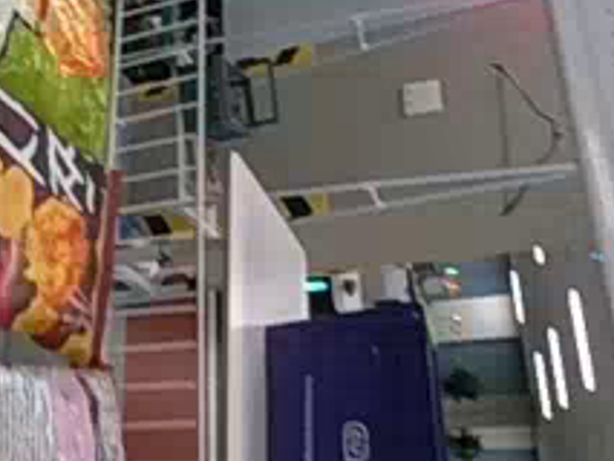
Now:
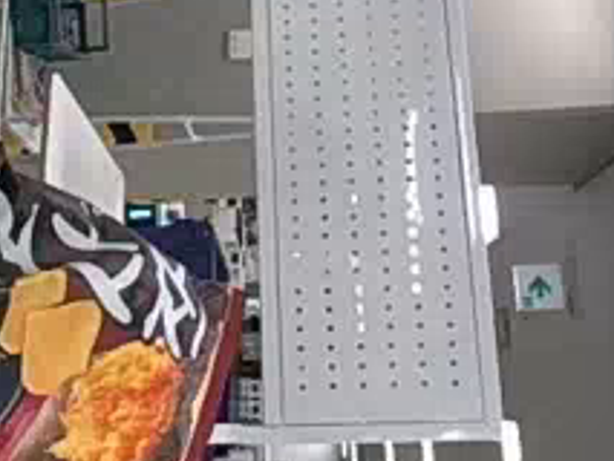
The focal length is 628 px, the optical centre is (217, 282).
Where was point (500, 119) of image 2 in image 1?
out of view
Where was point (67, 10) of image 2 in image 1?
[234, 87]
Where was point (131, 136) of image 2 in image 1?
[307, 209]
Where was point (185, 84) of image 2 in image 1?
[360, 148]
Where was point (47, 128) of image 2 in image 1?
[228, 216]
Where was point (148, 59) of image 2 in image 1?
[318, 126]
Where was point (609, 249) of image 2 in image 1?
out of view
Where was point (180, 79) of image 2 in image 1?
[354, 142]
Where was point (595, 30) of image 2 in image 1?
out of view
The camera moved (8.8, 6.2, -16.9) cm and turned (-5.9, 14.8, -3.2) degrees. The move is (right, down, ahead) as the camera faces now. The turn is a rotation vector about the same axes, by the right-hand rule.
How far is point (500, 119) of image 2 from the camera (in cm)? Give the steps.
Match in image 1: out of view, so can't triangulate
Depth by eye ≈ 232.5 cm
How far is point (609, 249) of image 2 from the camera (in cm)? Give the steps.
Match in image 1: out of view, so can't triangulate
Depth by eye ≈ 268.2 cm
